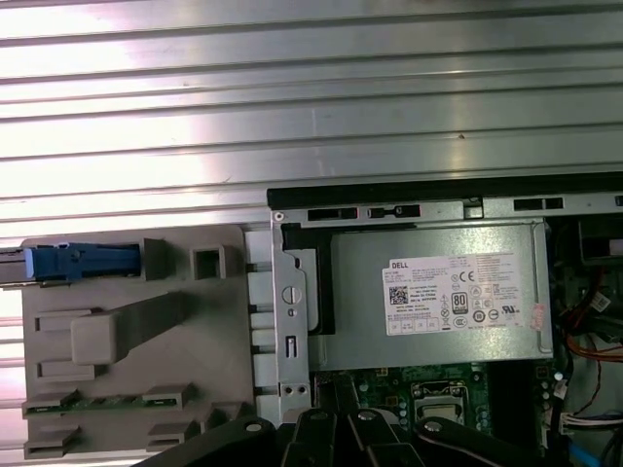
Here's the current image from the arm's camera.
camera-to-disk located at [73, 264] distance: 25 cm.
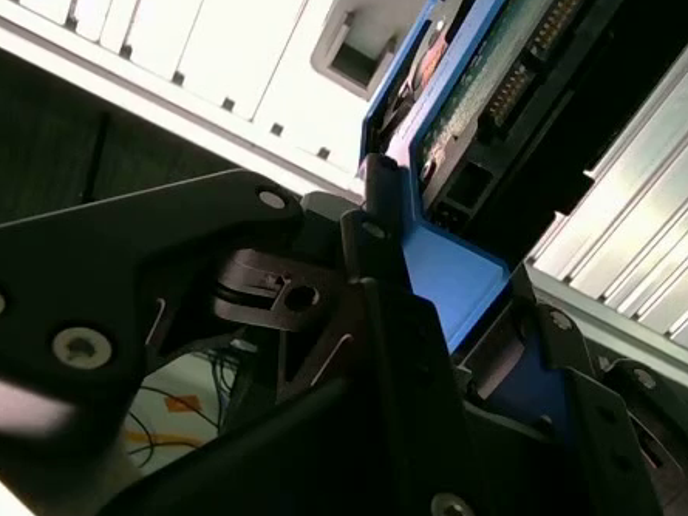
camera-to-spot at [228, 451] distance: 7 cm.
